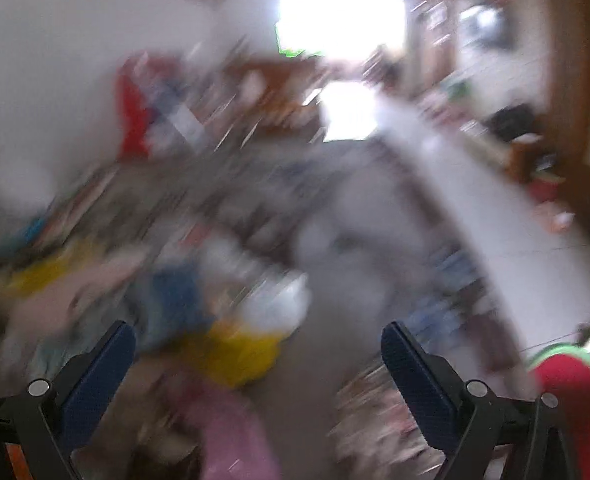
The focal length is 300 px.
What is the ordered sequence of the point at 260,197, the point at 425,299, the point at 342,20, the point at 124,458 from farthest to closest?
1. the point at 342,20
2. the point at 260,197
3. the point at 425,299
4. the point at 124,458

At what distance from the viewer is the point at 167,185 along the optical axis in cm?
55.1

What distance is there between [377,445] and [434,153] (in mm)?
2790

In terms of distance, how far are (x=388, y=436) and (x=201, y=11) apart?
9.064 feet

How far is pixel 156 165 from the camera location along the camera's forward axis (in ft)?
2.161

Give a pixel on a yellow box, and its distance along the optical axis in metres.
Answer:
(233, 352), 0.195 metres

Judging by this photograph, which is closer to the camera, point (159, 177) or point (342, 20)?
point (159, 177)

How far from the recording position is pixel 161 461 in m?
0.159

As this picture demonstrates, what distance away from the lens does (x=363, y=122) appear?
3.266 metres

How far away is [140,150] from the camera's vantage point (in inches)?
40.52

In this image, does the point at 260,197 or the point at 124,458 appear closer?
the point at 124,458

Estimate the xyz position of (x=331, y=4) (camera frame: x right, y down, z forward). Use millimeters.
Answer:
(688, -3599, 3628)

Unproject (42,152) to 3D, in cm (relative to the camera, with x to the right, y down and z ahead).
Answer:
(-69.1, -25.1, 60.2)

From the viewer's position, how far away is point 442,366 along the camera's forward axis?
0.256 ft

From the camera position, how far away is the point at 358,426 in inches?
7.51

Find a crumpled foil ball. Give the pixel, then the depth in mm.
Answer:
(376, 430), 186 mm

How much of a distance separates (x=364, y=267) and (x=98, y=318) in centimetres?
27.8

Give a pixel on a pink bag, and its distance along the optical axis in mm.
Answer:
[238, 450], 174 mm

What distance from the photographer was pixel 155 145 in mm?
1070

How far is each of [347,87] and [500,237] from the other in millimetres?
4064
